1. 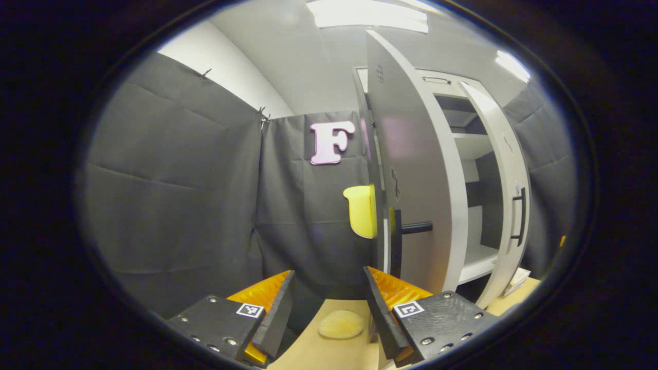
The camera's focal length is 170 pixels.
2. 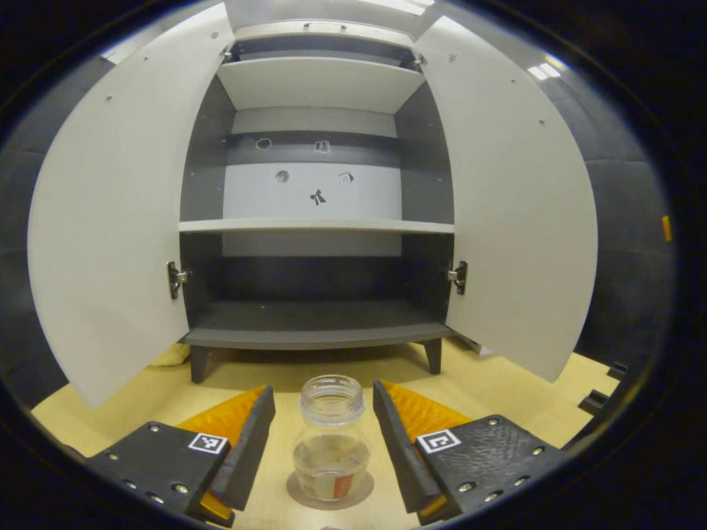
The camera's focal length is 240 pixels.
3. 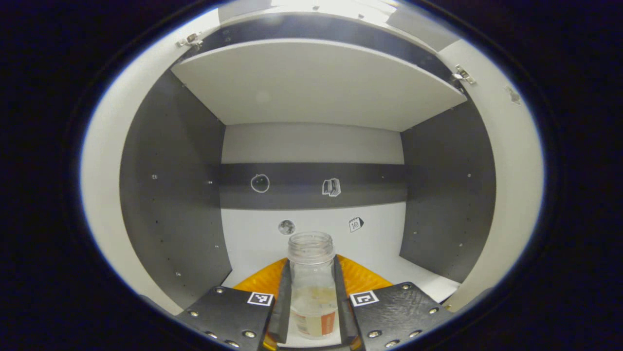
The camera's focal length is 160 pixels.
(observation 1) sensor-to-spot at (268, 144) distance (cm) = 103.1
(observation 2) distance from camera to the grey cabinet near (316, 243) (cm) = 60.2
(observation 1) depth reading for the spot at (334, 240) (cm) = 80.9
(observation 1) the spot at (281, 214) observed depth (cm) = 86.9
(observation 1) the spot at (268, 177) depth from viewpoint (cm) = 94.7
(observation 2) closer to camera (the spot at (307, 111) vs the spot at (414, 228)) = spot at (414, 228)
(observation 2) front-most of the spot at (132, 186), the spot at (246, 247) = spot at (132, 186)
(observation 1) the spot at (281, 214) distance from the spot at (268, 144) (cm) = 55.1
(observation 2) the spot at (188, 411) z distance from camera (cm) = 25.4
